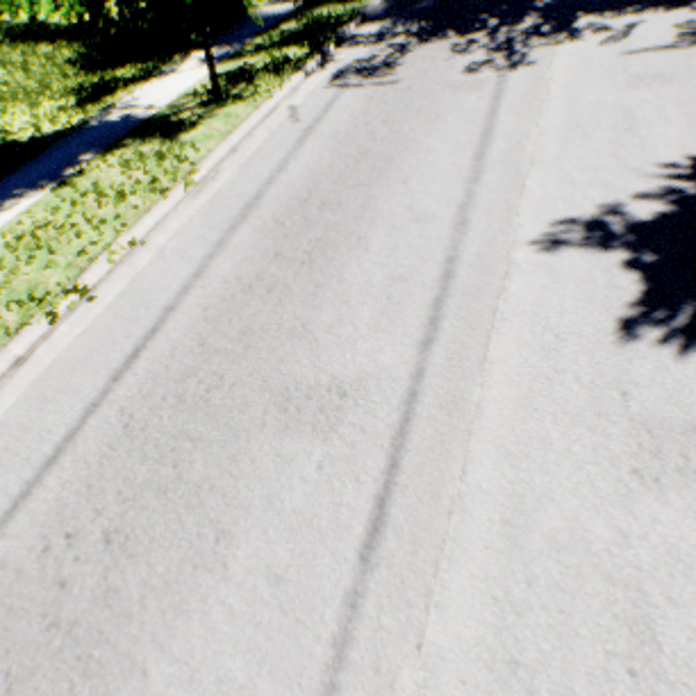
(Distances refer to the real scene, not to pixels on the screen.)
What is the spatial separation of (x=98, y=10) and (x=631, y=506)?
17028 mm

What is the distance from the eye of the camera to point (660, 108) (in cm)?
1018

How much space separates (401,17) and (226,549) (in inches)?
580

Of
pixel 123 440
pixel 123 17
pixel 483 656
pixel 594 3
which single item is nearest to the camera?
pixel 483 656

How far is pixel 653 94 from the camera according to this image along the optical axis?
1063 cm

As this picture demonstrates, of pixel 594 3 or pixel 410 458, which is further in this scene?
pixel 594 3

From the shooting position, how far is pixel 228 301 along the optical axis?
7.39 metres

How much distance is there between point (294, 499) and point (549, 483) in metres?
1.75

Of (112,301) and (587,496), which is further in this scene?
(112,301)

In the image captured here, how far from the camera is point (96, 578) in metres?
4.75

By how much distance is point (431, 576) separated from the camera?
14.7ft

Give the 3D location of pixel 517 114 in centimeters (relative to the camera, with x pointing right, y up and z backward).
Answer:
(244, 338, -1062)

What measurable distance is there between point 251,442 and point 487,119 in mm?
6994

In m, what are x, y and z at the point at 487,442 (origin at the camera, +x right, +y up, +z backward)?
(1.01, -0.69, -5.36)

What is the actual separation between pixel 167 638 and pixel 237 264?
453cm

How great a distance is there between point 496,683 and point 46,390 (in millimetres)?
4622

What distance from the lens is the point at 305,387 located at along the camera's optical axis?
20.0 ft

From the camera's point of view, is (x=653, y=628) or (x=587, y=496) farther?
(x=587, y=496)

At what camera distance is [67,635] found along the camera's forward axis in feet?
14.5

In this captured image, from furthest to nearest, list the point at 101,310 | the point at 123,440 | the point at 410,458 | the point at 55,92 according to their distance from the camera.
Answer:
the point at 55,92 → the point at 101,310 → the point at 123,440 → the point at 410,458

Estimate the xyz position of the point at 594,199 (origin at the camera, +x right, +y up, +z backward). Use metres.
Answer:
(2.75, 1.67, -8.23)

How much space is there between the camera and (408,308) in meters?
6.90

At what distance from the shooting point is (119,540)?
4994 millimetres
